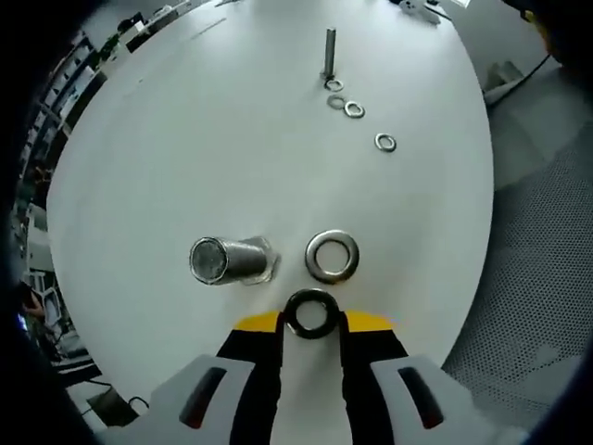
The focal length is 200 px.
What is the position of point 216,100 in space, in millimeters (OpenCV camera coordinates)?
(-99, -133, 159)

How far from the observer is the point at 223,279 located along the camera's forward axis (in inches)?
2.65

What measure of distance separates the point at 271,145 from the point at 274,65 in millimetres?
123

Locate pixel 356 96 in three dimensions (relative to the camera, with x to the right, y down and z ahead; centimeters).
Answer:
(4.5, -12.4, 15.5)

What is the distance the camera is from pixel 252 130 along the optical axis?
0.489 ft

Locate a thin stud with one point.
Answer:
(329,51)

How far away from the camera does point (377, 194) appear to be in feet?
0.449

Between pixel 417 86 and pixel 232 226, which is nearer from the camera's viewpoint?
pixel 232 226

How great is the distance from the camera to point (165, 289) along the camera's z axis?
12.6 cm

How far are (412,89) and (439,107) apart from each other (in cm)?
3.7

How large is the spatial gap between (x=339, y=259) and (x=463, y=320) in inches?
5.08

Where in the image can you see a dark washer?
(311,313)

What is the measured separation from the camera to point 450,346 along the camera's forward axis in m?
0.113

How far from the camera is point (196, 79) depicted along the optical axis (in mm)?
170

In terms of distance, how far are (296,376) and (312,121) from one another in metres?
0.203

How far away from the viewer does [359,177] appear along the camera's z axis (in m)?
0.139

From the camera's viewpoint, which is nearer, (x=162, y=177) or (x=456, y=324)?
(x=456, y=324)

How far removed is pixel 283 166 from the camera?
0.142 m

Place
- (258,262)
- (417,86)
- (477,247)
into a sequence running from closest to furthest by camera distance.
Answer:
(258,262), (477,247), (417,86)
